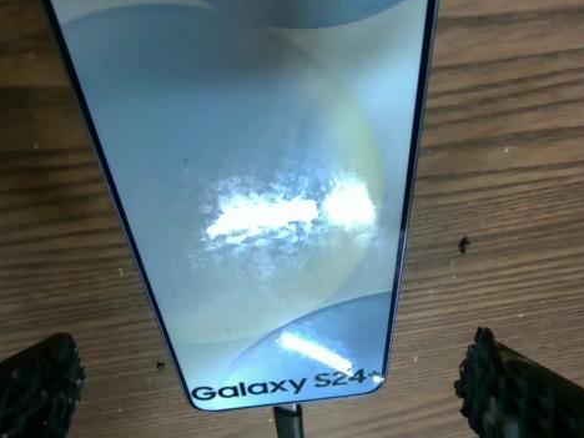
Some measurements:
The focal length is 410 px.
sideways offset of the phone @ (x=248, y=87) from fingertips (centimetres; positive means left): 0.5
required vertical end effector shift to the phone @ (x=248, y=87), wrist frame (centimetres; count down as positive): -5.8
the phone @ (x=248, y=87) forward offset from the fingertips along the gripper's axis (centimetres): 1.8
